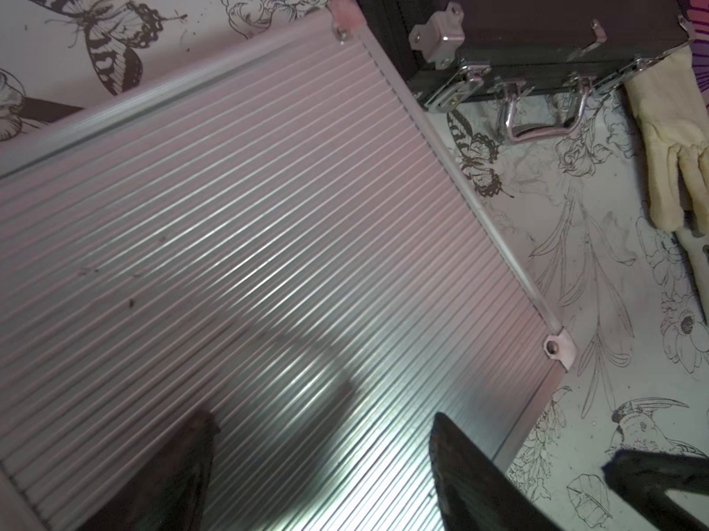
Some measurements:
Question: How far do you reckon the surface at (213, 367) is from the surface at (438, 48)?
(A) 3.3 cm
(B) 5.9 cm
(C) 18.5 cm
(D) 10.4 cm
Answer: C

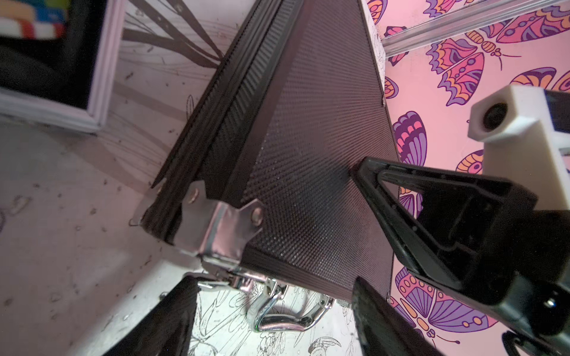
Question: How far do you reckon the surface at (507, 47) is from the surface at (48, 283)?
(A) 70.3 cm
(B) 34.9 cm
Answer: A

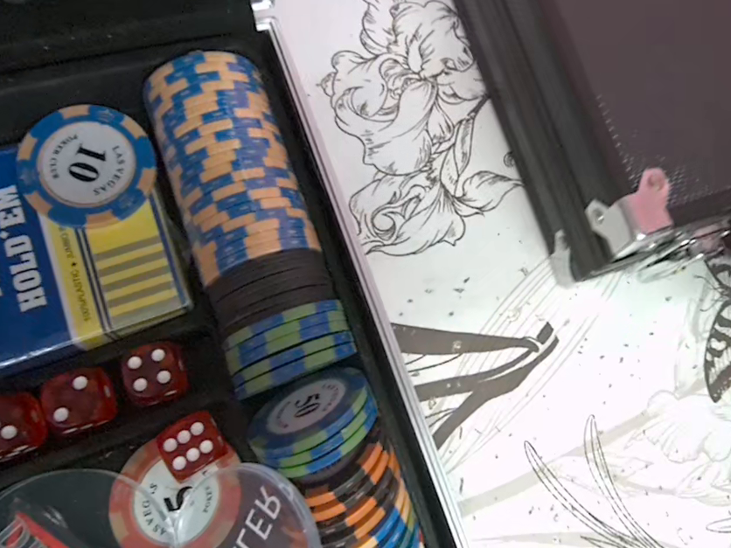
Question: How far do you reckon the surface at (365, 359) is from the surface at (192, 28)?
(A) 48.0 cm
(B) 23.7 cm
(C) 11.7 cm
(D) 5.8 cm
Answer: C

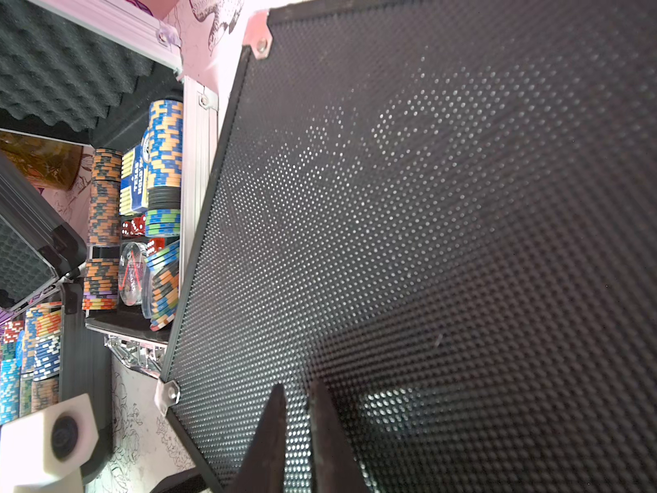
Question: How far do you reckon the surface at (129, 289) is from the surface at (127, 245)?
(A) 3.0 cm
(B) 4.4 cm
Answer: B

